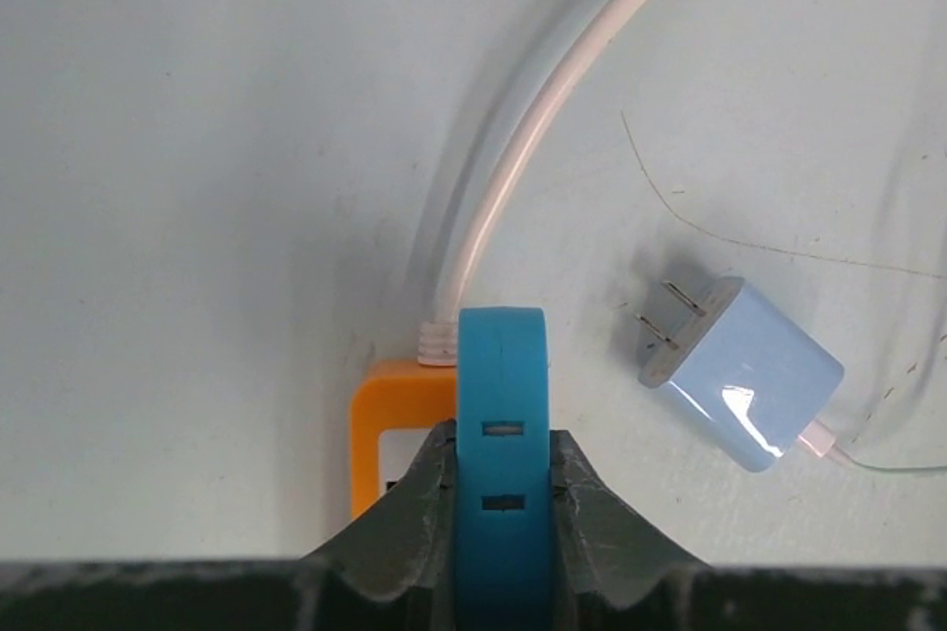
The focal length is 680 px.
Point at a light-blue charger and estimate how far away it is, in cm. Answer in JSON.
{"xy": [754, 375], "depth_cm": 19.1}
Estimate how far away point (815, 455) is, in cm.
22.5
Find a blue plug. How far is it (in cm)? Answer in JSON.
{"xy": [501, 350], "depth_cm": 12.1}
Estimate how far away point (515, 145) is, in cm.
20.1
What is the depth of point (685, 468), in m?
0.22
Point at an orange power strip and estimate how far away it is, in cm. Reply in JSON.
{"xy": [382, 415], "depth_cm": 16.9}
